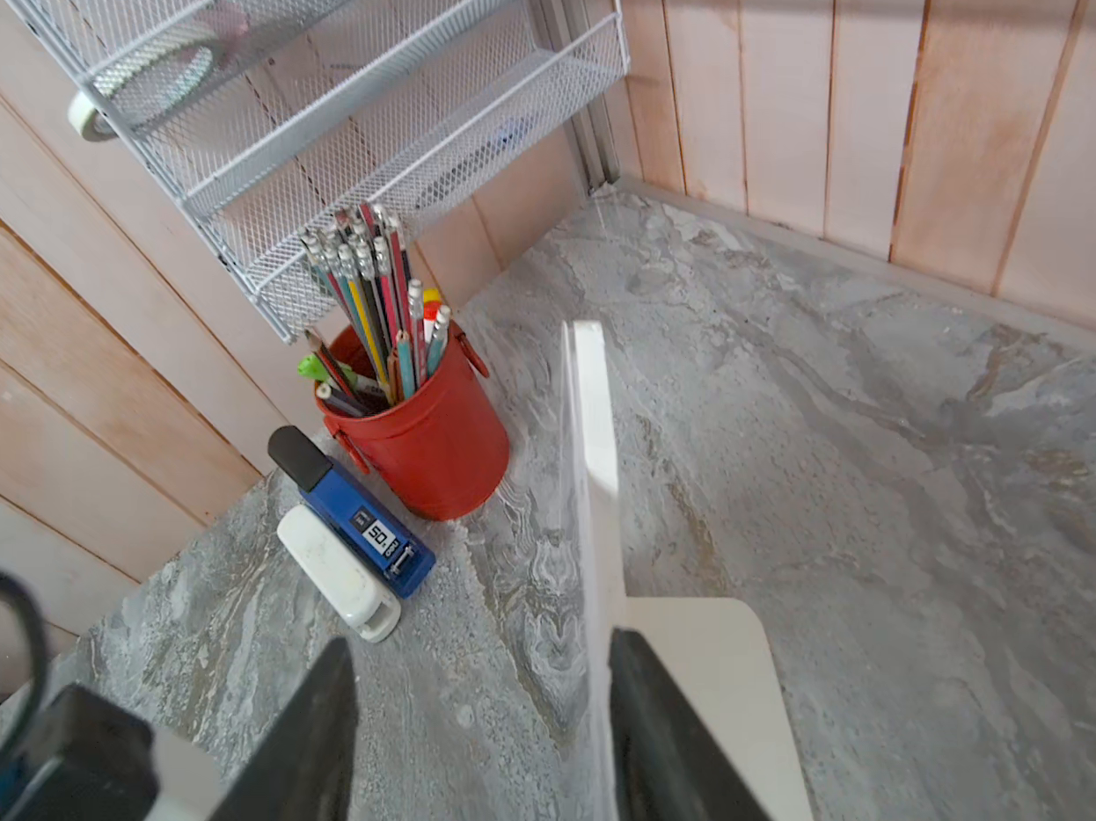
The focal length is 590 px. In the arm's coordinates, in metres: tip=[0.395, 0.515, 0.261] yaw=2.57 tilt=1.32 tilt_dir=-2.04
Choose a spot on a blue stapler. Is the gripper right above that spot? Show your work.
Blue stapler: at (354, 526)
Spot straight below the gripper: below the picture
Offset right in the picture: about -0.180 m
Offset up in the picture: about 0.174 m
Picture right, in the arm's axes = (cos(yaw), sin(yaw)) = (cos(2.57), sin(2.57)) = (-0.841, 0.541)
Picture up, in the arm's axes = (-sin(yaw), cos(yaw)) = (-0.541, -0.841)
Move = offset right * picture right + offset up * picture up = -0.180 * (-0.841, 0.541) + 0.174 * (-0.541, -0.841) = (0.057, -0.244) m
Goal = tip + move = (0.395, 0.515) + (0.057, -0.244) = (0.452, 0.271) m
Length of the move = sqrt(0.057^2 + (-0.244)^2) = 0.251 m
Lined up (within 0.02 m)? 0.251 >= 0.02, so no
